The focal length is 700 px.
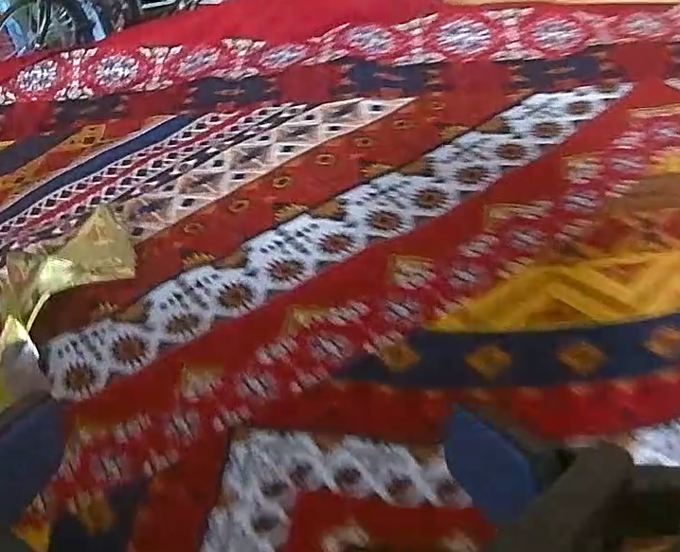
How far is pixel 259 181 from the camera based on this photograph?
12.65 inches

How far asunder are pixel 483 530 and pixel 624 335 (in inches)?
3.39

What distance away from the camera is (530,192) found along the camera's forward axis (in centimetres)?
28.9

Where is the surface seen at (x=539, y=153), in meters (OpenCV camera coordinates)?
(0.090, -0.053, 0.304)

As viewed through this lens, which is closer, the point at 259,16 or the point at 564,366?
the point at 564,366

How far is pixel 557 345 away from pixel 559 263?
0.123ft

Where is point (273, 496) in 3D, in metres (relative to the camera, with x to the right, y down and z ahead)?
(-0.020, 0.071, 0.218)

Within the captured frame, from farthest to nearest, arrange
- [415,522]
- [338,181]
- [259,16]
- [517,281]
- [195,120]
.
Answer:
[259,16], [195,120], [338,181], [517,281], [415,522]

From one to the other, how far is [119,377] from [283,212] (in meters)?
0.100

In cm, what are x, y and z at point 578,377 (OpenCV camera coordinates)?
(8.1, 3.5, 22.9)

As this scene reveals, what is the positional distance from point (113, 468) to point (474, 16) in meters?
0.292

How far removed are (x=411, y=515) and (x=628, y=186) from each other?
16.5 centimetres

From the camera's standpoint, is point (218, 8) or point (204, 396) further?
point (218, 8)

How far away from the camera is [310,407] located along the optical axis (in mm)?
239

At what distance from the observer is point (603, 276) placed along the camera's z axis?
25.4 cm

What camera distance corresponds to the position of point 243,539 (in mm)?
209

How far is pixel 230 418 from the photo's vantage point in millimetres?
239

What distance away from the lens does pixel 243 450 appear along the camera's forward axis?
0.757 ft

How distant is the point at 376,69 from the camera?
0.366 m

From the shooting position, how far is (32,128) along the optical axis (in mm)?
393

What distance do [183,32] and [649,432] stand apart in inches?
13.42

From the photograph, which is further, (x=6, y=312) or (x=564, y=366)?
(x=6, y=312)

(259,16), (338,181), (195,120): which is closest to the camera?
(338,181)
